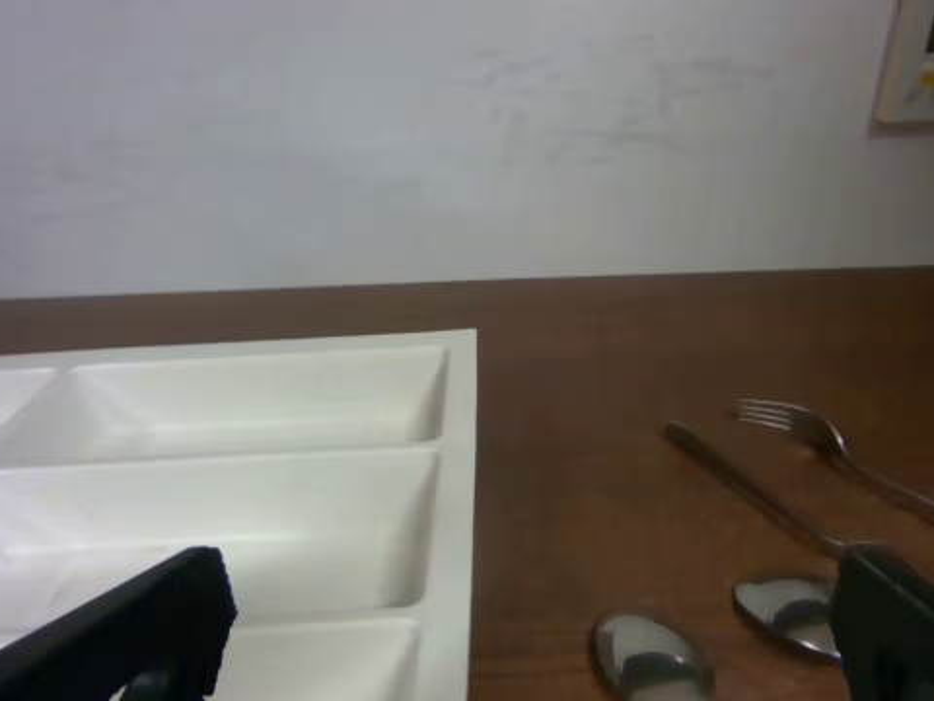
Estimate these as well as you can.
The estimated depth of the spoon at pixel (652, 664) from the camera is 0.265 m.
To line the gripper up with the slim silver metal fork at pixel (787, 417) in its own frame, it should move 0.169 m right and 0.140 m down.
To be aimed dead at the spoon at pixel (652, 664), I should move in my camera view down.
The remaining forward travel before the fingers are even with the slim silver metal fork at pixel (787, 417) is 0.283 m.
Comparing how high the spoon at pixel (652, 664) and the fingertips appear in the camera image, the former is lower.
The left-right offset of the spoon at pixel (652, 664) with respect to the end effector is 0.054 m right.
